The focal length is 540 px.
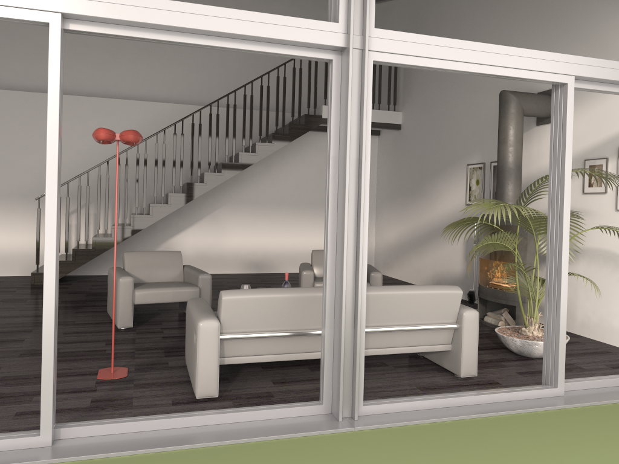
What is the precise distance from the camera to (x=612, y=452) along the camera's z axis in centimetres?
289

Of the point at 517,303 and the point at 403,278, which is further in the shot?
the point at 403,278

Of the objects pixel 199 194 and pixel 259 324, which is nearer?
pixel 259 324

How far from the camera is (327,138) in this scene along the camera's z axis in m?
3.28

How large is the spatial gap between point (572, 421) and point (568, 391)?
0.54 m

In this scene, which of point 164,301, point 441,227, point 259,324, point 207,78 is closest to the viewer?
point 259,324

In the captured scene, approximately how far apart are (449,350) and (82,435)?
2.64 m

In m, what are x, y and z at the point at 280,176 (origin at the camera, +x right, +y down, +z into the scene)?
(-0.54, -0.66, 10.00)

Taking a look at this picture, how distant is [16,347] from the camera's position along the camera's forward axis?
4569 mm

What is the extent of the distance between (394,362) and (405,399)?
1.06 metres

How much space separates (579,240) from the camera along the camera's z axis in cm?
565

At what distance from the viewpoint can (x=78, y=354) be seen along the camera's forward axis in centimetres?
441

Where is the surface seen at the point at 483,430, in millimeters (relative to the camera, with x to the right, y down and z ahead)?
(1016, 1278, 3122)

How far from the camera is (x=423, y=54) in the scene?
10.8 ft

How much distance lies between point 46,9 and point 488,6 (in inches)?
243

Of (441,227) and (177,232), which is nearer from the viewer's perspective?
(441,227)

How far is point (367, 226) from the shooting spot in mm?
3224

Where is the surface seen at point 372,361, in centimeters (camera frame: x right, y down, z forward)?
(52, 125, 445)

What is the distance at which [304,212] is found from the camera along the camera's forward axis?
1015 centimetres

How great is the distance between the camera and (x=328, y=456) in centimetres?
275

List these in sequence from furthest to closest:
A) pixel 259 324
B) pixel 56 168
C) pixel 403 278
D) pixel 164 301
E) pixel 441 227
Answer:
1. pixel 403 278
2. pixel 441 227
3. pixel 164 301
4. pixel 259 324
5. pixel 56 168

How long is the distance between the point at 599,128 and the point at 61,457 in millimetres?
5418

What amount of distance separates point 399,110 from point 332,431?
750 cm
